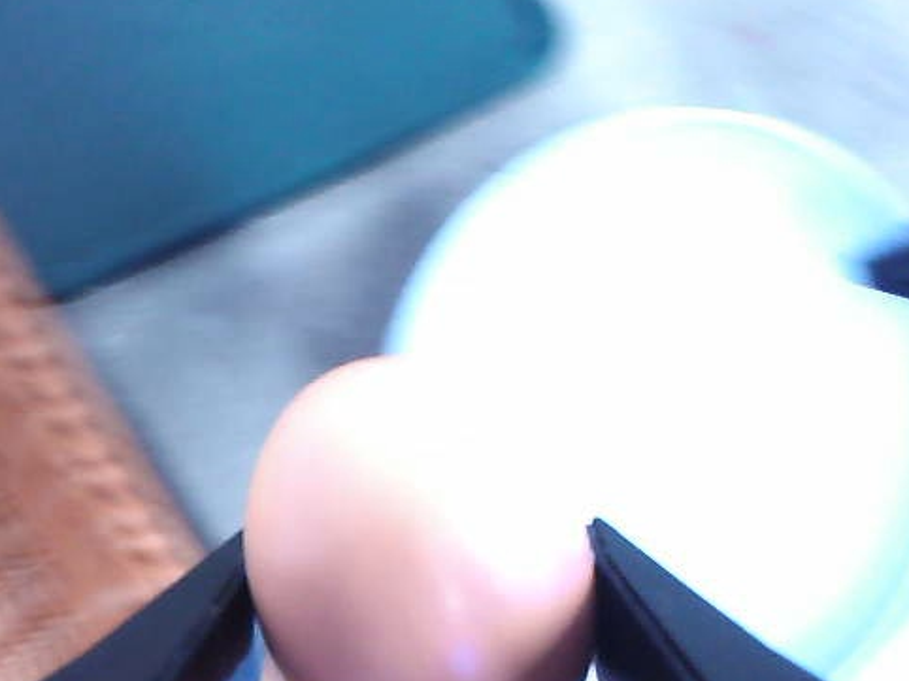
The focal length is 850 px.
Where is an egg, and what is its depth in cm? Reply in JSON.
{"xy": [421, 564], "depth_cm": 9.0}
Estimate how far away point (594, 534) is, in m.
0.12
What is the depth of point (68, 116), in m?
0.33
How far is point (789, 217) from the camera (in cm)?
29.7
